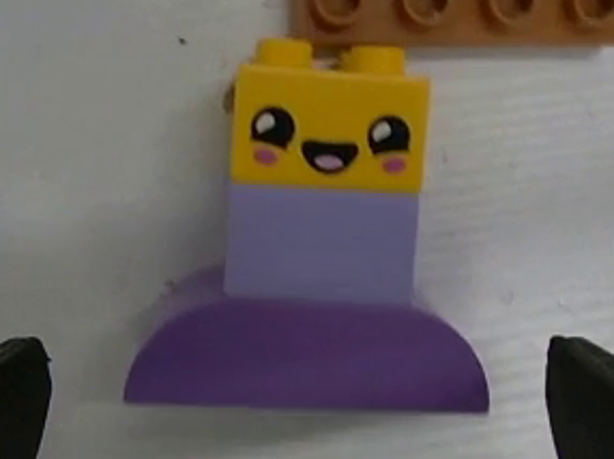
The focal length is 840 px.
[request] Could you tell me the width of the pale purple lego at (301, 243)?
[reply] 1.8 cm.
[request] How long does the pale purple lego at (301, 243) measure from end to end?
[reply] 3.1 cm.
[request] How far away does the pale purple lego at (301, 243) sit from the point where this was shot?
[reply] 13.9 cm.
